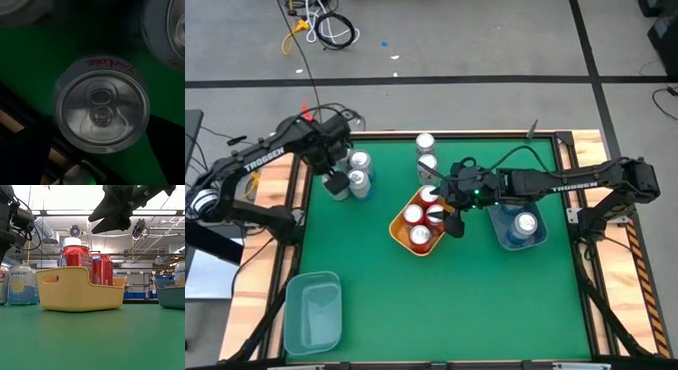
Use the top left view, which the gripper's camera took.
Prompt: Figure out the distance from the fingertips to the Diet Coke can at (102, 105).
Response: Around 0.7 in to the Diet Coke can at (102, 105).

